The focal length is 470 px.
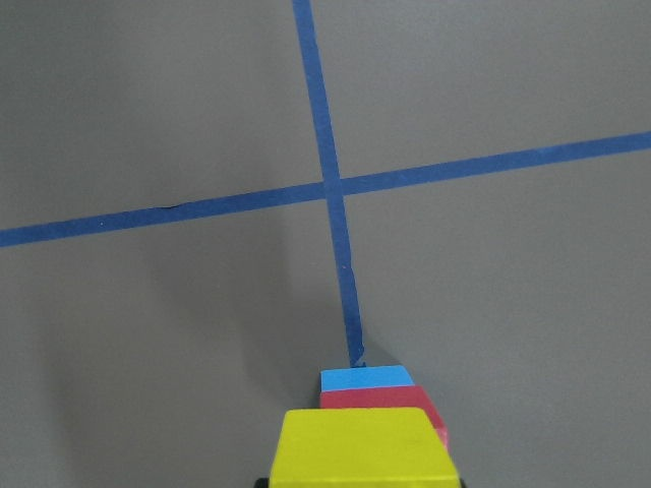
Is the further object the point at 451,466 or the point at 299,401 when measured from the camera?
the point at 299,401

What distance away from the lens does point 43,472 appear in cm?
28.7

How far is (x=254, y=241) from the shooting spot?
0.912 ft

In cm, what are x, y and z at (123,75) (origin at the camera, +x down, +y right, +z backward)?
(-9.8, -11.6, -27.0)

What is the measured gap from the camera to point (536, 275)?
0.281 m

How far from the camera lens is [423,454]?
14.1cm

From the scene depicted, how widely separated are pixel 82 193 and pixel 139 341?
0.093 meters

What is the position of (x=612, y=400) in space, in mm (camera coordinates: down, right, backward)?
(94, 176, -287)

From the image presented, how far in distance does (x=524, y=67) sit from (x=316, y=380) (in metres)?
0.220

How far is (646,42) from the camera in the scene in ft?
0.893

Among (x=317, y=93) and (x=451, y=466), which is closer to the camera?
(x=451, y=466)

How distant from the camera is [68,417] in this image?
0.285 m

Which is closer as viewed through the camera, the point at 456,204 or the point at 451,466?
the point at 451,466

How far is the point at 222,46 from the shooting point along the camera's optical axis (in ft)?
0.884

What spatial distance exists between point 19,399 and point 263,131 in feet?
0.715

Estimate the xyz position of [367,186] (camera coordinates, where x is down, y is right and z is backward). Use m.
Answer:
(-0.035, 0.025, -0.276)

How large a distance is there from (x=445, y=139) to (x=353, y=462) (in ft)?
0.640

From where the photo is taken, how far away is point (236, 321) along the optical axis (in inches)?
11.08

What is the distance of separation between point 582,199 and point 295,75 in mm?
183

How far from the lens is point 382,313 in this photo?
28.2 cm

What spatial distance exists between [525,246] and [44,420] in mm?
307
